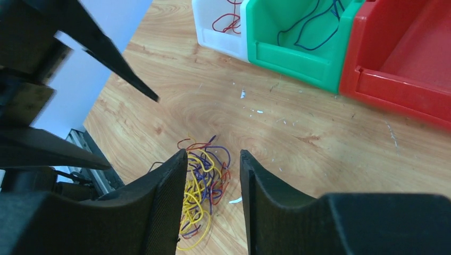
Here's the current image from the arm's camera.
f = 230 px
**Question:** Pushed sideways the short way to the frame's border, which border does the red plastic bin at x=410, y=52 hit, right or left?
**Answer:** right

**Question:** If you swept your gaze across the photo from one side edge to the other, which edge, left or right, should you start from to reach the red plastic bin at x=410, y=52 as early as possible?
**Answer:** right

